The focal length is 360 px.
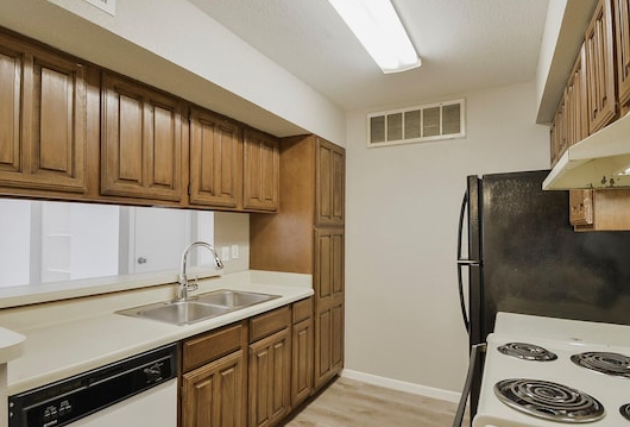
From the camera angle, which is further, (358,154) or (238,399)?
(358,154)

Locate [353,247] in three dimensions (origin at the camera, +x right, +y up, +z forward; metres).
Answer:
(0.37, -0.33, 3.33)

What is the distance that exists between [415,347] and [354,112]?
2.19 metres

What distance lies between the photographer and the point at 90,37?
147 centimetres

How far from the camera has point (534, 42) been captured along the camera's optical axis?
6.98 feet

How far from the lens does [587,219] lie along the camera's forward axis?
144 centimetres

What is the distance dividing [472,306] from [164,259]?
3.12 metres

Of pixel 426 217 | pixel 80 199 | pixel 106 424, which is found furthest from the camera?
pixel 426 217

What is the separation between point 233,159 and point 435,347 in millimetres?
2195

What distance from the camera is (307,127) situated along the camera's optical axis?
2770mm

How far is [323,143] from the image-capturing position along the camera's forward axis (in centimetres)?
303

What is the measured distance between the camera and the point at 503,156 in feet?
9.00

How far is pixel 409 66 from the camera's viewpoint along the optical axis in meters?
2.31

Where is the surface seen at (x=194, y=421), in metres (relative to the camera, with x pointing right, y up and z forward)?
(-0.59, -1.02, 1.72)

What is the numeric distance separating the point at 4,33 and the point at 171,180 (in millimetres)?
885

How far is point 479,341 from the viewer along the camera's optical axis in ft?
6.85

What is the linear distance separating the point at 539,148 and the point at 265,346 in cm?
244

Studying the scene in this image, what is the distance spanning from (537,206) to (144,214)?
11.4 ft

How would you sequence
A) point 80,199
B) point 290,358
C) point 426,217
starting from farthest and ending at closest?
point 426,217
point 290,358
point 80,199

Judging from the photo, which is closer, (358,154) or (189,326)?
(189,326)

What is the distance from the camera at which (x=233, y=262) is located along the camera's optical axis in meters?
2.88

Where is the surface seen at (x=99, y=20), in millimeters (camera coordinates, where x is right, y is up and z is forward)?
(-808, 721, 1392)

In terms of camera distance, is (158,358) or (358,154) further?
(358,154)
